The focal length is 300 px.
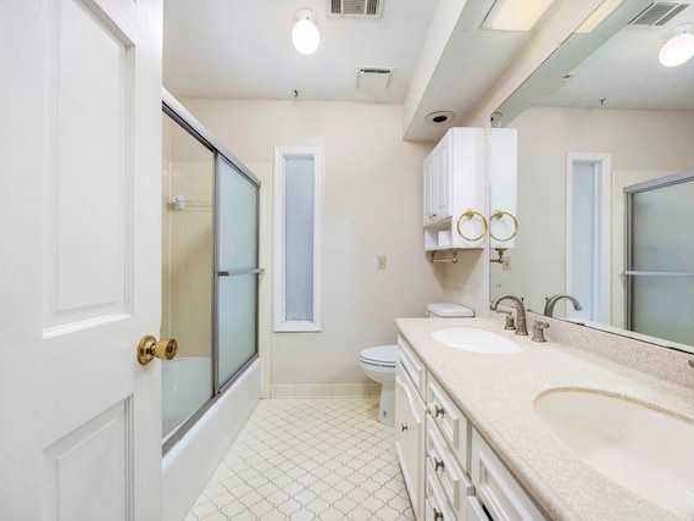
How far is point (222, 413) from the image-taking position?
169cm

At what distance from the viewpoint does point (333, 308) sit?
7.95 ft

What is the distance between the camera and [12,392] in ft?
1.31

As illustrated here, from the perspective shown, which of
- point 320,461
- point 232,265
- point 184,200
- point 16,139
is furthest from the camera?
point 184,200

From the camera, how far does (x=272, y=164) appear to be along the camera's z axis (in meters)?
2.42

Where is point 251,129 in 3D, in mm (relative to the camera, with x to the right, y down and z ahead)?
(-752, -1038, 2416)

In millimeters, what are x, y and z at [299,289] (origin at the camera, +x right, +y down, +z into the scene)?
(-389, 241, 2504)

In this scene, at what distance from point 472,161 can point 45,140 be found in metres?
1.78

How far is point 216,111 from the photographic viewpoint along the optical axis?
2412 millimetres

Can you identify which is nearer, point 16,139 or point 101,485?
point 16,139

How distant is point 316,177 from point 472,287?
1427mm

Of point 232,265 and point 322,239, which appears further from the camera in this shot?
point 322,239

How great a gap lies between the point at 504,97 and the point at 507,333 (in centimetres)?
118

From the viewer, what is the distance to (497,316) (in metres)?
1.64

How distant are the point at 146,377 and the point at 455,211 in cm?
162

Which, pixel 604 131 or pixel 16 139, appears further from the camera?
pixel 604 131

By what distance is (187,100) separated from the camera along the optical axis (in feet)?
7.92

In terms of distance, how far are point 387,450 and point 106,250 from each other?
5.66 feet

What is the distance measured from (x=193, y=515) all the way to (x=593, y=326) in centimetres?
177

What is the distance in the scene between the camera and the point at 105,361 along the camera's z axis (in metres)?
0.56

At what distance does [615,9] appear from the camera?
916mm

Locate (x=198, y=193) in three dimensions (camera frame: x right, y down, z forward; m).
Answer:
(-1.12, -0.51, 2.30)

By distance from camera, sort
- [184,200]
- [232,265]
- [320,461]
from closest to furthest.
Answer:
[320,461] → [232,265] → [184,200]
